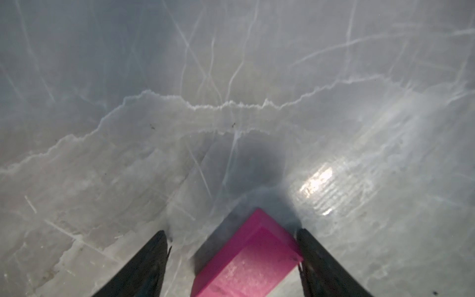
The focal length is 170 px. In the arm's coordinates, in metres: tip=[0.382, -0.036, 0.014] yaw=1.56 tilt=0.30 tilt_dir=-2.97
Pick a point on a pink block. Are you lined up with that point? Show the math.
Pink block: at (247, 262)
Where the gripper would land: (233, 239)
Offset right in the picture: about 0.007 m
Offset up in the picture: about -0.006 m
Picture right, in the arm's axes = (cos(yaw), sin(yaw)) = (cos(1.56), sin(1.56)) = (0.011, 1.000)
Picture up, in the arm's axes = (-sin(yaw), cos(yaw)) = (-1.000, 0.011)
Move = offset right * picture right + offset up * picture up = 0.007 * (0.011, 1.000) + (-0.006) * (-1.000, 0.011) = (0.006, 0.007) m
New position = tip + move = (0.382, -0.036) + (0.006, 0.007) = (0.388, -0.029) m
Length of the move = sqrt(0.006^2 + 0.007^2) = 0.009 m
Lined up (within 0.02 m)? 0.009 < 0.02, so yes
